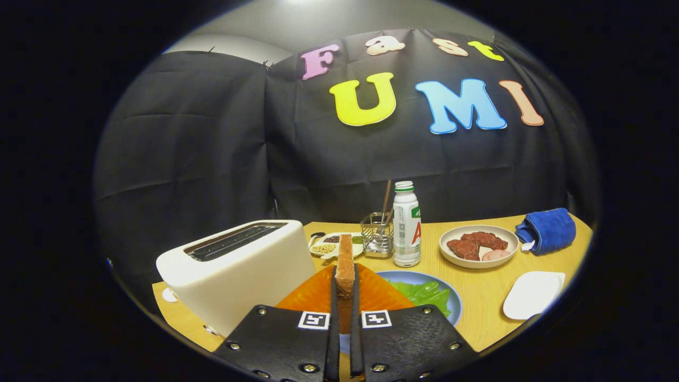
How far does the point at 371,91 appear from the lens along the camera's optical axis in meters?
0.634

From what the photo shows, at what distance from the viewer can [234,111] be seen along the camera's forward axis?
67.1 cm

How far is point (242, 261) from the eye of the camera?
0.129 m

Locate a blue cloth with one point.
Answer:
[546,231]

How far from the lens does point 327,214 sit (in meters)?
0.797

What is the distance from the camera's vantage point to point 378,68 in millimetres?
596

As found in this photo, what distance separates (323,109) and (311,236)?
0.664 meters

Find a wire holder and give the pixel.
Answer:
[376, 233]

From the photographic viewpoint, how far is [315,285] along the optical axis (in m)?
0.104

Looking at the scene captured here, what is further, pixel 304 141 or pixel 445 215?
pixel 304 141

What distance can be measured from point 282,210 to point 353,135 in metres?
0.591

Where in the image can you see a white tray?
[533, 294]

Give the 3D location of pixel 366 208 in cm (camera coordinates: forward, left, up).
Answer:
(71.2, -9.1, -6.8)

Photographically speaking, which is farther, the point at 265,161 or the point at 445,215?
the point at 265,161

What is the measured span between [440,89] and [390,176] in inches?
20.08

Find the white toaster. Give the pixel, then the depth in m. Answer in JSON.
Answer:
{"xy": [238, 268], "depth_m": 0.122}

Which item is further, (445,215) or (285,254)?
(445,215)

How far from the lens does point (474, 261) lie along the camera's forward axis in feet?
0.734

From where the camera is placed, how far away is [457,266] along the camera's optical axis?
0.883 feet

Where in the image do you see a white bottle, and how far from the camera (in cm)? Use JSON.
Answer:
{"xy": [407, 225], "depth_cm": 31.5}

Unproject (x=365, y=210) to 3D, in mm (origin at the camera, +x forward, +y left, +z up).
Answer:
(716, -87, -79)

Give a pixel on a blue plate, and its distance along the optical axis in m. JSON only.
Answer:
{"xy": [455, 302], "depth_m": 0.149}

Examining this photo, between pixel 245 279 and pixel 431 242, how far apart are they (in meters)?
0.447
